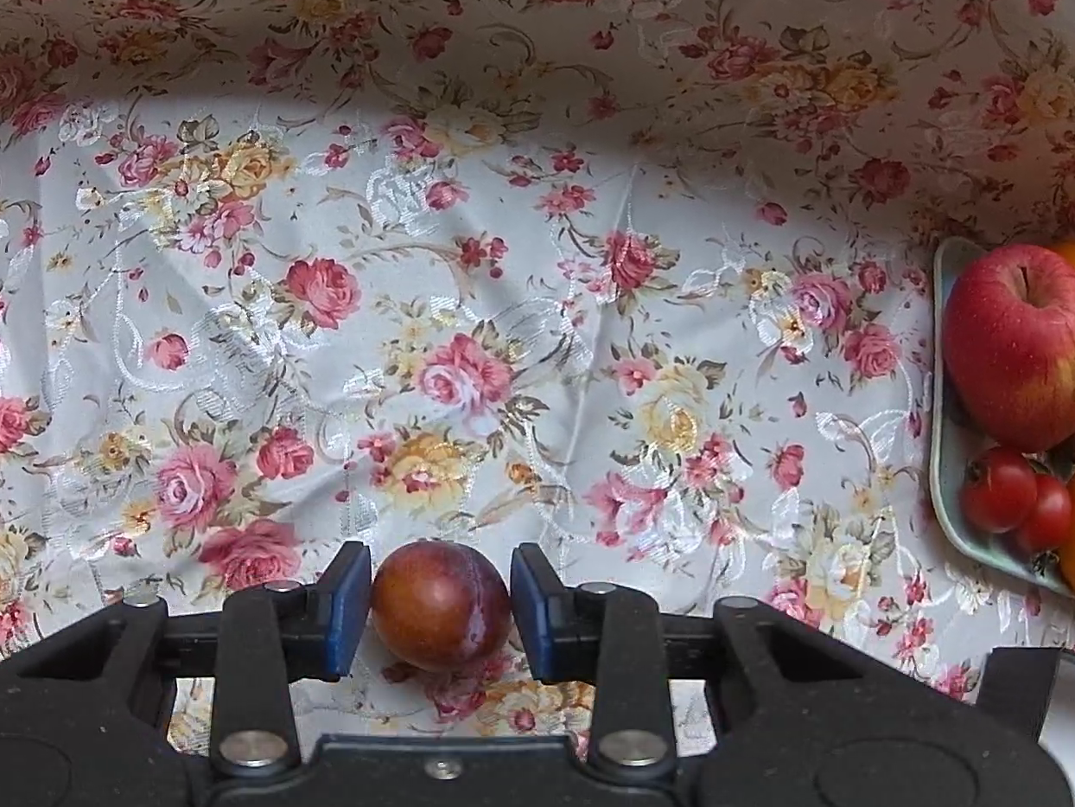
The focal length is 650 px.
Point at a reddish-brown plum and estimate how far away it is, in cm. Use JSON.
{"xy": [442, 610], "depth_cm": 14.0}
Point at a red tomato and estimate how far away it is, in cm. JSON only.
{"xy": [999, 485], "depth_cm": 17.3}
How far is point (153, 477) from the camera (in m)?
0.19
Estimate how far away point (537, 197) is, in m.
0.22
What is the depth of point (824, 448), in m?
0.20
